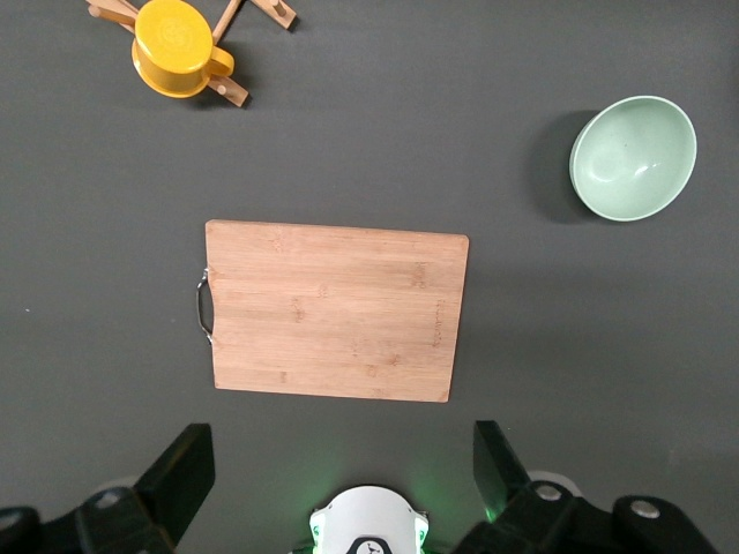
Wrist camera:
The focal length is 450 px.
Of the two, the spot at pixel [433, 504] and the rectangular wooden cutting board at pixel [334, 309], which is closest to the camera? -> The rectangular wooden cutting board at pixel [334, 309].
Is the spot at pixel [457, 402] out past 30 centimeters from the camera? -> Yes.
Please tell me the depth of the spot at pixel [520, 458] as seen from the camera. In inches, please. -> 26.6 inches.
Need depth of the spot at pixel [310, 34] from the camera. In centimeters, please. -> 50.4 centimeters.
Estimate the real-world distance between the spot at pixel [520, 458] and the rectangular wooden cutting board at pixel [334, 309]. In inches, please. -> 14.5 inches.
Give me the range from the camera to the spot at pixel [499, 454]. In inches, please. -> 4.9 inches.
